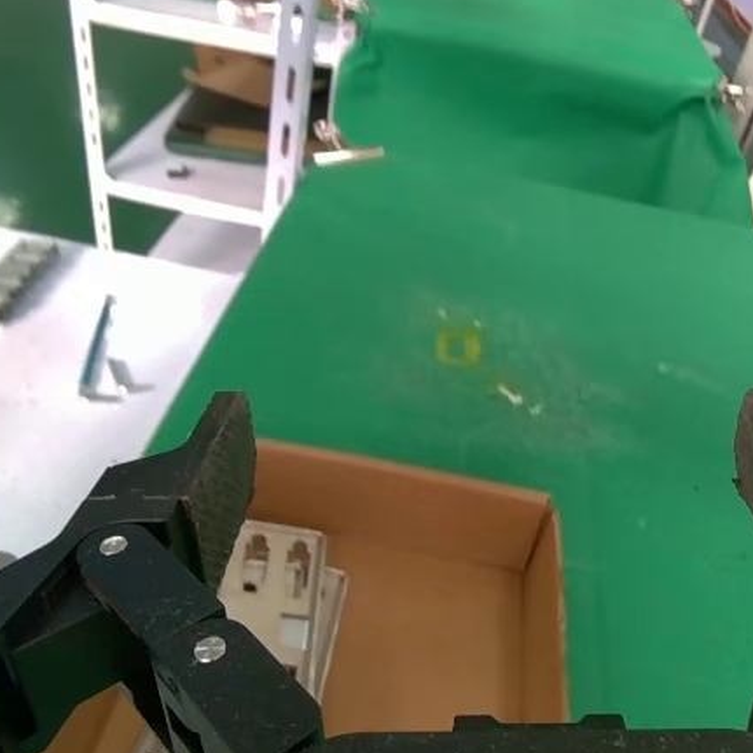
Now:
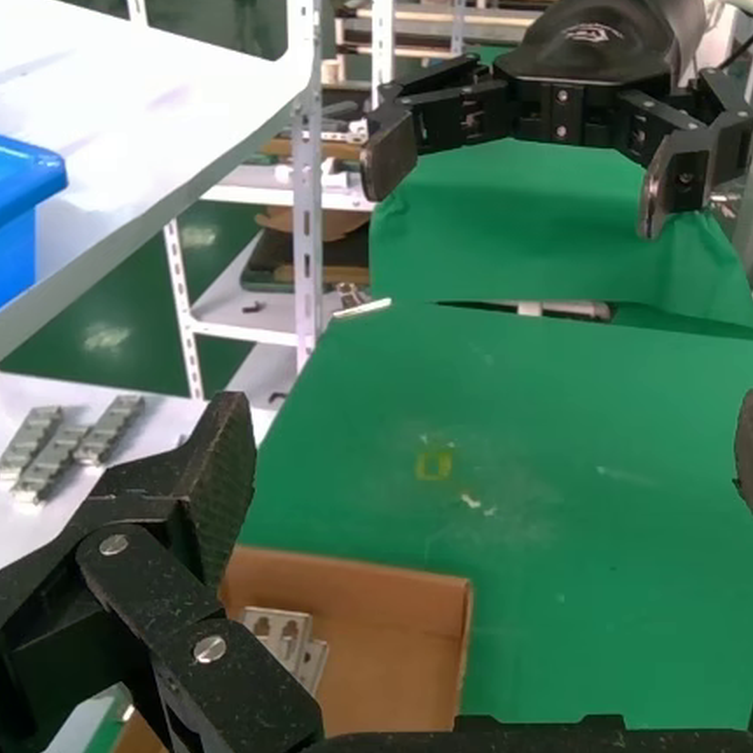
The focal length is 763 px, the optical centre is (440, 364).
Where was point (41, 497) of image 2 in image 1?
out of view
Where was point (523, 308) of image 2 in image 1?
hidden
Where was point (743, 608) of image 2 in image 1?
out of view
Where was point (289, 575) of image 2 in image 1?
[293, 477]
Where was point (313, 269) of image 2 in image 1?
[298, 90]
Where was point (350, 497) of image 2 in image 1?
[354, 379]
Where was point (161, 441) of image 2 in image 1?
[82, 299]
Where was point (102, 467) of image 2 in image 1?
[0, 325]
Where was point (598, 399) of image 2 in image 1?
[646, 285]
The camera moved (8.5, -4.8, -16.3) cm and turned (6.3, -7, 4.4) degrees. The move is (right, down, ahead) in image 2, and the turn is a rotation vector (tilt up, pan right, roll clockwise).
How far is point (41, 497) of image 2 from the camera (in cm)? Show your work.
Match in image 1: out of view, so can't triangulate
Estimated depth ≈ 77.6 cm
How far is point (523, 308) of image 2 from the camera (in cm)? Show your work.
Match in image 1: hidden, so can't triangulate
Estimated depth ≈ 143.2 cm
